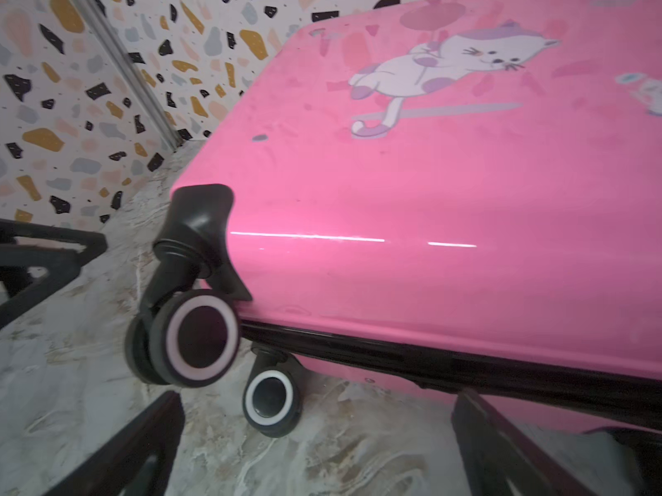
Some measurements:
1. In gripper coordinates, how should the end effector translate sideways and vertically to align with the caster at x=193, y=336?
left 74 mm, down 27 mm
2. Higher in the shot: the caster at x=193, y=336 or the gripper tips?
the caster at x=193, y=336
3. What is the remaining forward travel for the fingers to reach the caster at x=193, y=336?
approximately 59 mm
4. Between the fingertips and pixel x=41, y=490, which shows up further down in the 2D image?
pixel x=41, y=490
